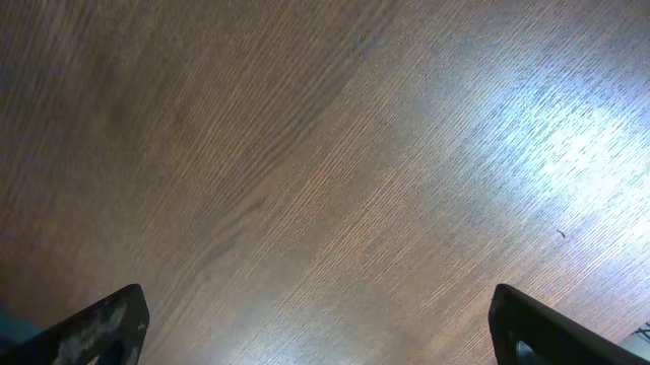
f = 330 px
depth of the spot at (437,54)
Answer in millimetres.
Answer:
about 236 mm
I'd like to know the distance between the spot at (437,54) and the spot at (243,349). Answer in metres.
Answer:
about 0.326 m
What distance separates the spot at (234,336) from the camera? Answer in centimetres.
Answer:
about 32.9 cm
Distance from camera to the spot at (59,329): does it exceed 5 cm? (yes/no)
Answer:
yes
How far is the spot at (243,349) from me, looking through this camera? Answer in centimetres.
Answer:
about 33.6 cm
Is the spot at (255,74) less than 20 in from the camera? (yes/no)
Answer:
yes
